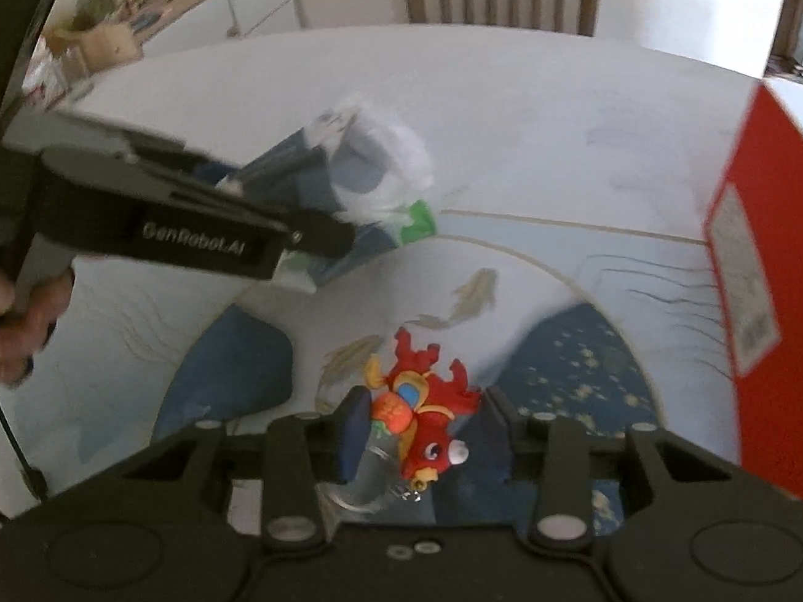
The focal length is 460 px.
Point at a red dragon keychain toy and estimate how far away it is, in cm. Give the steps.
Location: (419, 404)
Edge pixels: (396, 361), (459, 463)
Apparent span = √((459 - 396)² + (463 - 361)²) = 120 px
Physical span ≈ 3.7 cm
Depth = focal length · physical span / apparent span = 460 · 3.7 / 120 = 14.2 cm
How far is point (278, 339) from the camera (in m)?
0.225
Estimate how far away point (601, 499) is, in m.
0.163
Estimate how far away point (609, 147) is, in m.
0.298
